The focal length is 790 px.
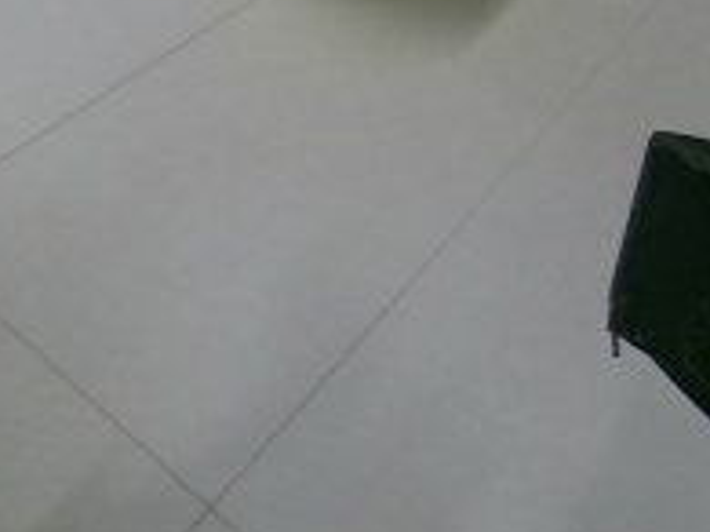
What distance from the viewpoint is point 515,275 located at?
0.19 metres

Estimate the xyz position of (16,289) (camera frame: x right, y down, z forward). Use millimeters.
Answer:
(-69, 5, 153)

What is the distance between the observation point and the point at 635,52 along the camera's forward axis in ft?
0.84

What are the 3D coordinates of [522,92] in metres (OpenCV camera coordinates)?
(0.046, -0.049, 0.233)

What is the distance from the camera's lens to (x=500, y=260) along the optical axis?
191mm

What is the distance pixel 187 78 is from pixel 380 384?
3.90 inches

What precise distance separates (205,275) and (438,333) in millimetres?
51

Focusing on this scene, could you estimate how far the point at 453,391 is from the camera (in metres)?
0.17

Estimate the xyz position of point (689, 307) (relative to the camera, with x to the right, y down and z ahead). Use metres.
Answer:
(0.034, 0.004, 0.090)

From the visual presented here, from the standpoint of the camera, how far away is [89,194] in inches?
6.82

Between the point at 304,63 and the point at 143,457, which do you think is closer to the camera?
the point at 143,457

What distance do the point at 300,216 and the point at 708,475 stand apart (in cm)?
9.6

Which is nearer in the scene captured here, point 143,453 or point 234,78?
point 143,453

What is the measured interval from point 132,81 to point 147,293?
6.9cm

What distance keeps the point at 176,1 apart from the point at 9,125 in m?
0.07

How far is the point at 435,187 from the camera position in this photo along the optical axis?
0.659 ft

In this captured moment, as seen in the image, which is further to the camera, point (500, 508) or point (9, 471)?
point (500, 508)

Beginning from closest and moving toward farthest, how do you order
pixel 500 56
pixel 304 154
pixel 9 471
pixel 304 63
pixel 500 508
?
pixel 9 471 < pixel 500 508 < pixel 304 154 < pixel 304 63 < pixel 500 56

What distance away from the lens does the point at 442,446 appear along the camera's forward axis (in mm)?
156

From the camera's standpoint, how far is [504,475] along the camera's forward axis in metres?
0.16

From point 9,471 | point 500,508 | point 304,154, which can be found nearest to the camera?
point 9,471

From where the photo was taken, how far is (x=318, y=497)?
0.14 meters

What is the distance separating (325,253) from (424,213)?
0.095 feet
